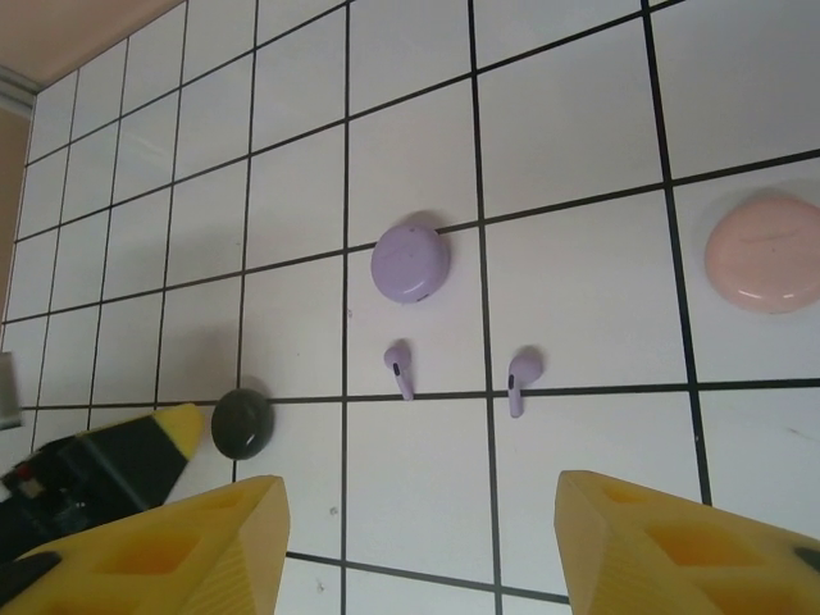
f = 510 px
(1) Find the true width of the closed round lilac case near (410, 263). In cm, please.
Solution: That'd be about 4.8 cm.
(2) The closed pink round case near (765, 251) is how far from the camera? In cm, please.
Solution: Its depth is about 21.0 cm.
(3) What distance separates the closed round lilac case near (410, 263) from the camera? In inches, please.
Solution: It's about 11.7 in away.
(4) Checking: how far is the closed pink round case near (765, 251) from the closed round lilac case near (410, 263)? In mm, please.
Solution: They're about 172 mm apart.
